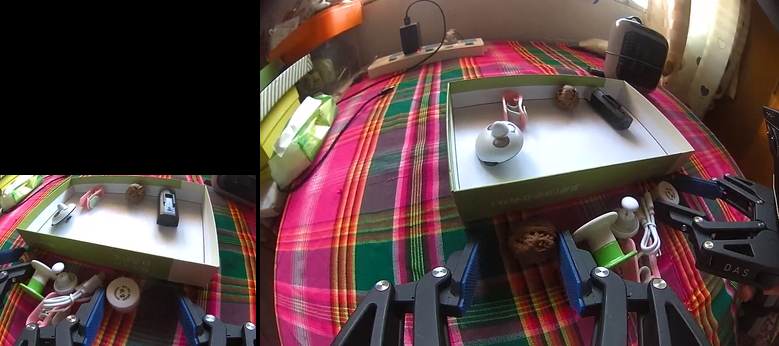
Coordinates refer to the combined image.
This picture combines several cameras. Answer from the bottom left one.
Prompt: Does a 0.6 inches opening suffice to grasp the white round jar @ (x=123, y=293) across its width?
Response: no

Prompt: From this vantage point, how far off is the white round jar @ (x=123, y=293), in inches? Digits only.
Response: 4.3

